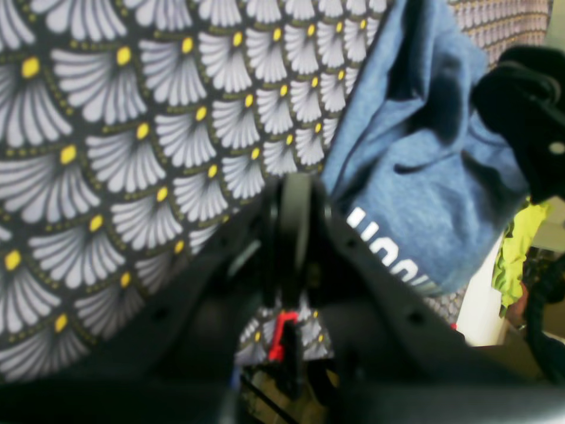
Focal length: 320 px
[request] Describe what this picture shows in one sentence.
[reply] A dark gripper reaches over a dark cloth with a white and yellow repeating pattern, where a crumpled blue piece of fabric with white lettering lies.
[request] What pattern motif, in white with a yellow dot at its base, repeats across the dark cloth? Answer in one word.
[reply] Fans
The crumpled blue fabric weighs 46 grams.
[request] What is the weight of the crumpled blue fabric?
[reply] The crumpled blue fabric weighs 46 grams.
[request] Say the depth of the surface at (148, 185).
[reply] 5.3 in
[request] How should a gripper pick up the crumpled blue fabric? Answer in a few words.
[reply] Pinch a raised fold gently
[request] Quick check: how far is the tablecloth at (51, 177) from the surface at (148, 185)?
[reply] 1.3 in
